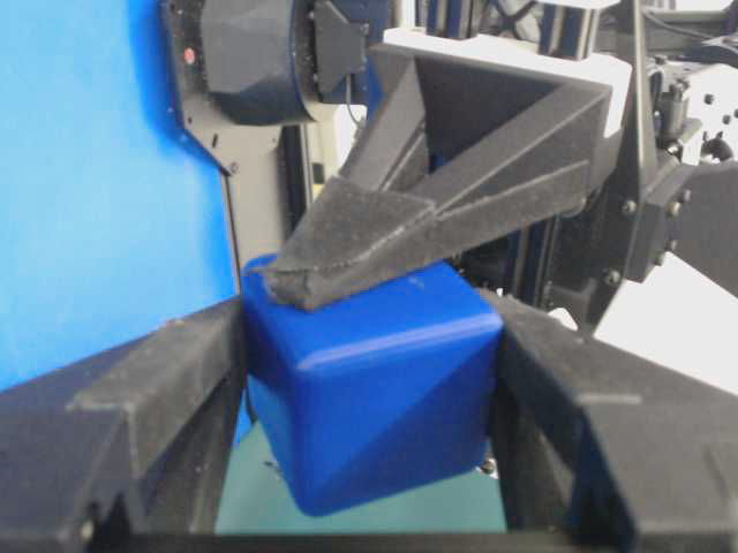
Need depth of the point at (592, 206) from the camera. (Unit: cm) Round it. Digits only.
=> 22
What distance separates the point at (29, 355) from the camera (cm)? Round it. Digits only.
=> 45
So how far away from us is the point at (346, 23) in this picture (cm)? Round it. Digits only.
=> 53
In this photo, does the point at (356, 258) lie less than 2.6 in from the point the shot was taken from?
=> No
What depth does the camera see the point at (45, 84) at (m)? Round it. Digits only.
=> 0.43
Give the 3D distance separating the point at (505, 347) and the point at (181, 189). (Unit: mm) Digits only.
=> 464
